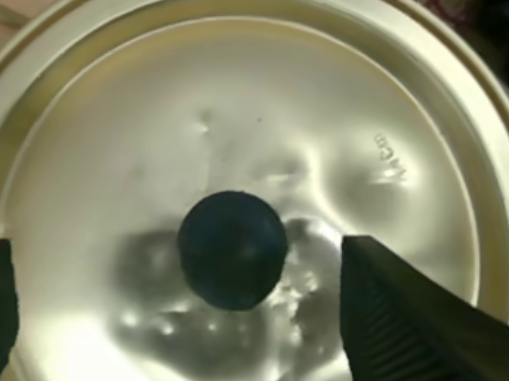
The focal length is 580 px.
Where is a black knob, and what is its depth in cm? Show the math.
Pixel: (231, 248)
Opposite edges: (202, 299), (260, 199)
Size in the image = √((260 - 202)² + (299 - 199)²) = 116 px
Real size ≈ 2.5 cm
Distance = focal length · real size / size in the image = 580 · 2.5 / 116 = 12.5 cm
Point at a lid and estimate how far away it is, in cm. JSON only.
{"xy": [272, 108], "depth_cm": 16.0}
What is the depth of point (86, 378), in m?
0.149
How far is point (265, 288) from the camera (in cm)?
12.7
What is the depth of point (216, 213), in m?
0.127
